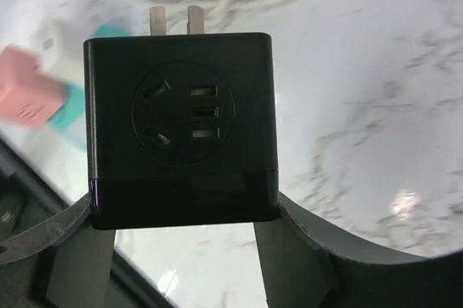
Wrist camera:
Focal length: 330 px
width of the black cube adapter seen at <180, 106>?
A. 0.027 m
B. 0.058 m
B.

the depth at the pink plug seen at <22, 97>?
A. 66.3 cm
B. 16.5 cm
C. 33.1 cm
C.

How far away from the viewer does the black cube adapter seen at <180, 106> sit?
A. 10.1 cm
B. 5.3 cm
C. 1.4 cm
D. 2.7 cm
A.

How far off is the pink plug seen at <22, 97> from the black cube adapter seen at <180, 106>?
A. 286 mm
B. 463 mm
A.

